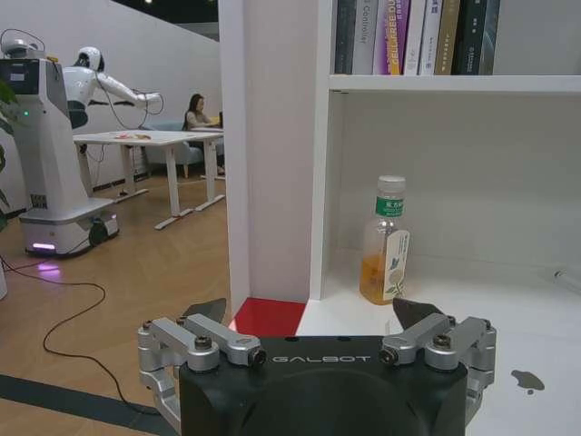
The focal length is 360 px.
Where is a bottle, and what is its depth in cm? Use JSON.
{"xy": [386, 242], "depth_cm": 53.5}
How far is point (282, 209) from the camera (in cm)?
81.2
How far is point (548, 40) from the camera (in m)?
0.599
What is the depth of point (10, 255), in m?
2.495
